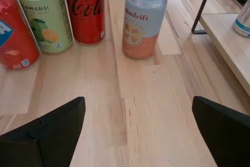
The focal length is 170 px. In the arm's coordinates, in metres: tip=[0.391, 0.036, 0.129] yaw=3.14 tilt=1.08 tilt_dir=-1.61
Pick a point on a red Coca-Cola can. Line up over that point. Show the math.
Red Coca-Cola can: pixel (84, 9)
Going straight down, the gripper lands at: (126, 161)
Gap right in the picture ≈ -0.074 m
Gap up in the picture ≈ 0.203 m
Picture right, in the arm's axes = (cos(yaw), sin(yaw)) = (cos(3.14), sin(3.14)) = (-1.000, 0.002)
Picture up, in the arm's axes = (-sin(yaw), cos(yaw)) = (-0.002, -1.000)
Move = gap right × picture right + gap up × picture up = -0.074 × (-1.000, 0.002) + 0.203 × (-0.002, -1.000) = (0.074, -0.203) m
Target = tip + move = (0.391, 0.036) + (0.074, -0.203) = (0.465, -0.167) m
Length of the move = √(0.074² + (-0.203)²) = 0.216 m
Already lined up (within 0.02 m)? 0.216 ≥ 0.02, so no
